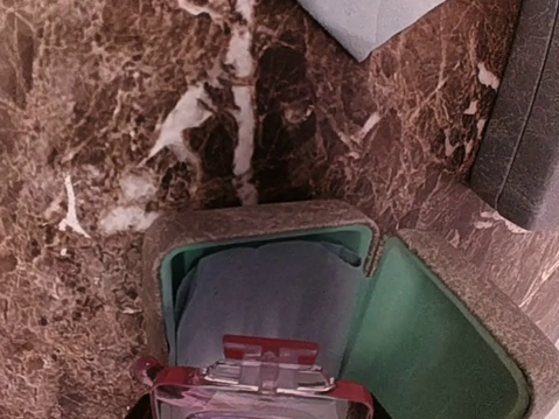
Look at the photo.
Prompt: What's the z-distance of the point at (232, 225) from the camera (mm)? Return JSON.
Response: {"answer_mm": 96}

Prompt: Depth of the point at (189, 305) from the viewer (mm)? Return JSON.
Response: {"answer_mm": 100}

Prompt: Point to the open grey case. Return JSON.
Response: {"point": [452, 314]}

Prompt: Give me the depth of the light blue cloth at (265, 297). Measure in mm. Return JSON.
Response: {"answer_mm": 105}

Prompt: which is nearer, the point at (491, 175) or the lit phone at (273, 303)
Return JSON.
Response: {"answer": null}

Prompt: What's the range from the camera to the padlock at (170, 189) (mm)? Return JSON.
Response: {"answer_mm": null}

